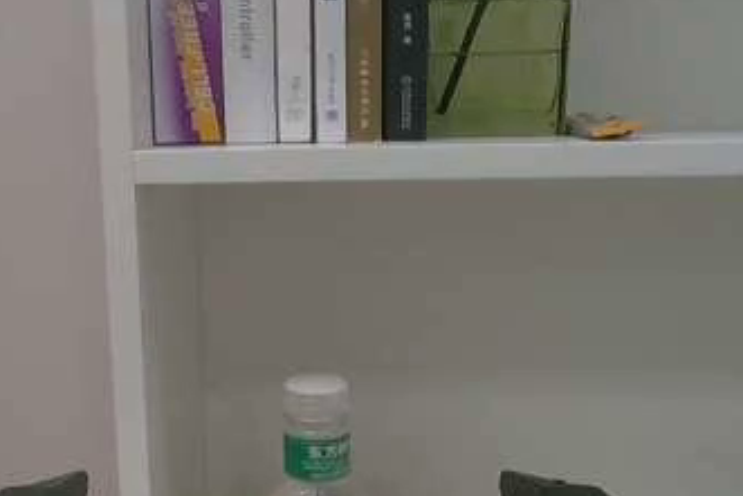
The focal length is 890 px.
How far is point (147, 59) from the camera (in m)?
0.511
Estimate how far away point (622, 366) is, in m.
0.714
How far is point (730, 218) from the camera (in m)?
0.684
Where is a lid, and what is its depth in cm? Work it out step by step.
Position in the image: (315, 398)
Opposite edges: (283, 398), (349, 398)
Span in the image = 349 − 283 = 66 px
Real span ≈ 3.8 cm
Distance = focal length × real span / span in the image = 890 × 3.8 / 66 = 51.2 cm
